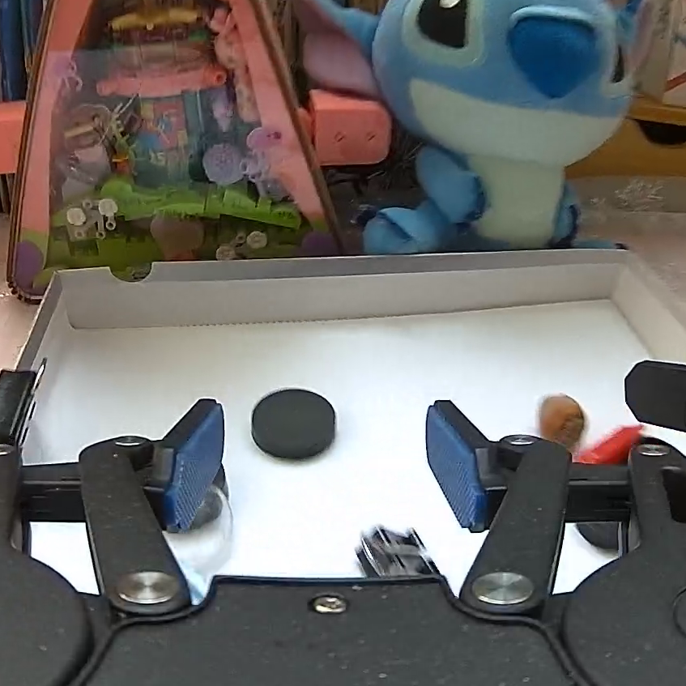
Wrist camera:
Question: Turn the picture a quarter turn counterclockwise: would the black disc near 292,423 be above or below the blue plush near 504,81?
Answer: below

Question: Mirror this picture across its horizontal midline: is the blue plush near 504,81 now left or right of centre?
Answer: right

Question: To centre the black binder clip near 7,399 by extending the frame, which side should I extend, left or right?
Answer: left

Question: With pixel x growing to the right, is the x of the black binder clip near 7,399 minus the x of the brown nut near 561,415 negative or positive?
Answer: negative

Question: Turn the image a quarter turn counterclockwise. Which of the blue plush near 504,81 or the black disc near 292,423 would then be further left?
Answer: the blue plush

